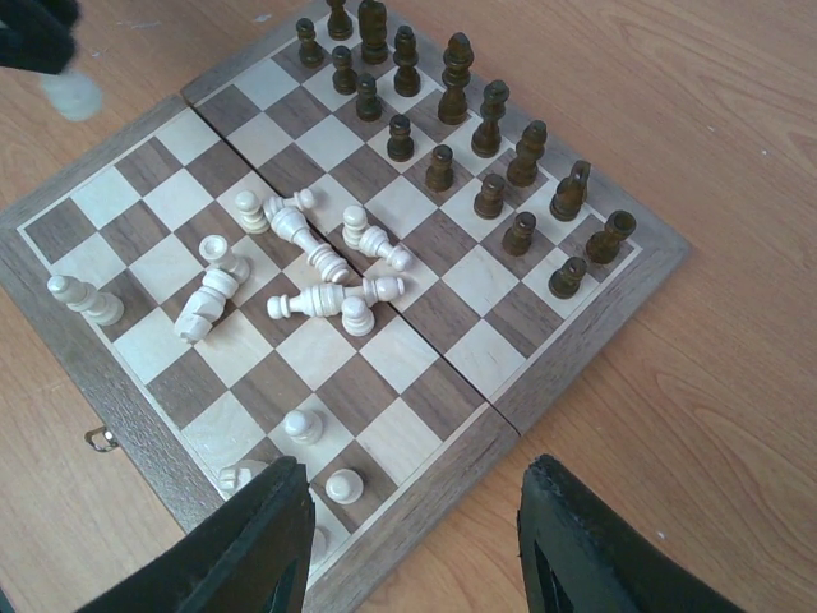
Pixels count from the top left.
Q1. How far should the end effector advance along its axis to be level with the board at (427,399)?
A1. Approximately 13.0 centimeters

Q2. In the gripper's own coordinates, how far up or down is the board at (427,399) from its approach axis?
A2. Down: 7.5 centimeters

